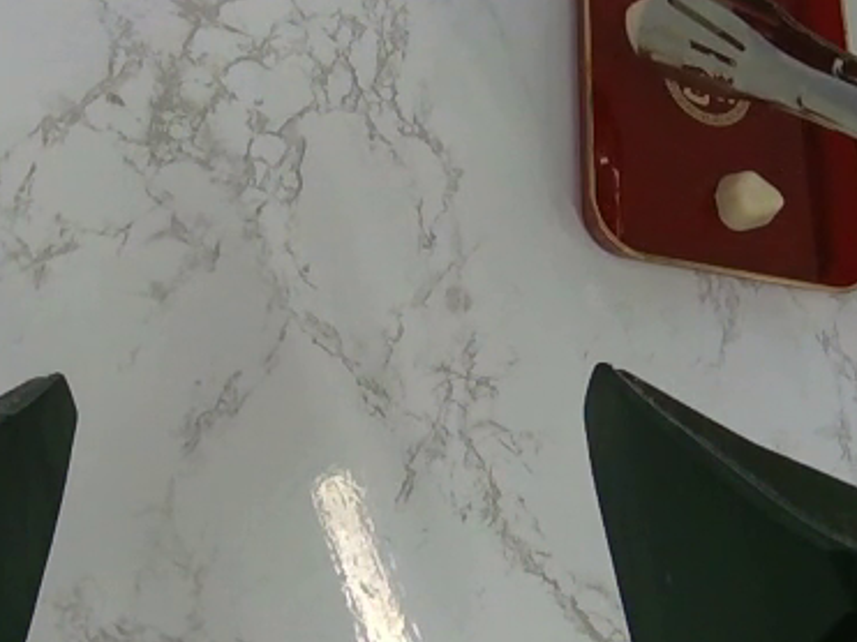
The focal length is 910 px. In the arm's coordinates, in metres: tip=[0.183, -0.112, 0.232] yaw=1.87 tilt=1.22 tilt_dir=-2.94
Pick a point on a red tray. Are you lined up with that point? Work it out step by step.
Red tray: pixel (661, 142)
Spot straight below the gripper: (178, 507)
Offset right in the image ≈ 0.238 m
Offset up in the image ≈ 0.189 m
Image right, in the arm's axes = (cos(yaw), sin(yaw)) = (cos(1.87), sin(1.87)) = (-0.295, 0.956)
Image up, in the arm's axes = (-sin(yaw), cos(yaw)) = (-0.956, -0.295)
Move = offset right · image right + offset up · image up = 0.238 · (-0.295, 0.956) + 0.189 · (-0.956, -0.295) = (-0.251, 0.172) m
Goal = tip + move = (0.183, -0.112) + (-0.251, 0.172) = (-0.068, 0.060) m
Length of the move = √((-0.251)² + 0.172²) = 0.304 m
Lined up (within 0.02 m)? 0.304 ≥ 0.02, so no
